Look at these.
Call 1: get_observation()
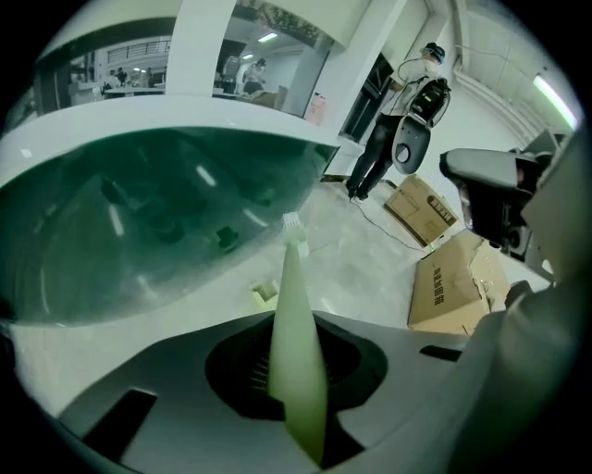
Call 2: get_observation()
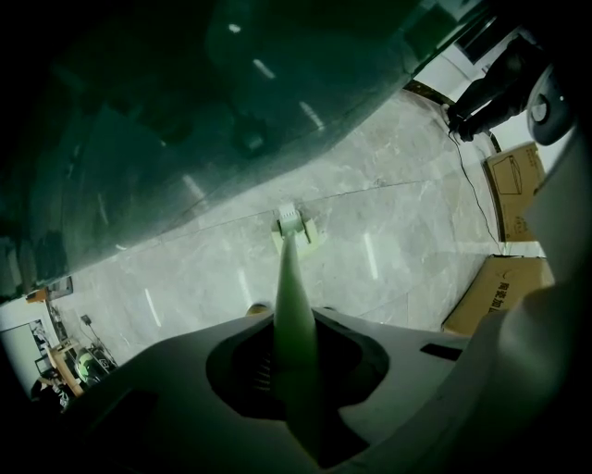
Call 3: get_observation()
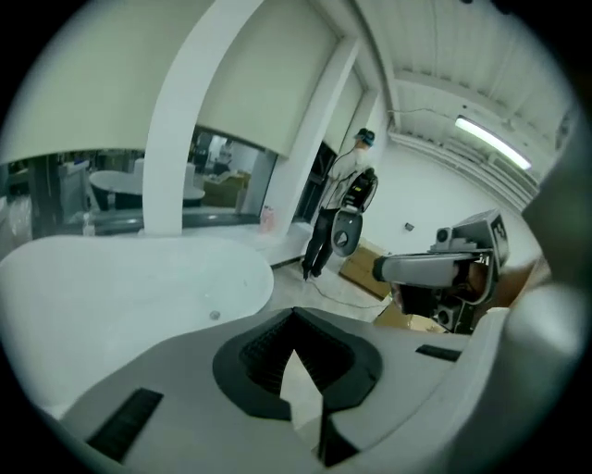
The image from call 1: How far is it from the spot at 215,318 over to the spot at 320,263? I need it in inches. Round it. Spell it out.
Twenty-one inches.
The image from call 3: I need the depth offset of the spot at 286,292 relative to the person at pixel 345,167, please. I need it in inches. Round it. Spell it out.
Seven inches.
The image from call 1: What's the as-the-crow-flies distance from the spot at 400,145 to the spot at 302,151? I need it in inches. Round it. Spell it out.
Forty-five inches.
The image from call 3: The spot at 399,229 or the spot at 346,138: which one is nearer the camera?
The spot at 346,138.
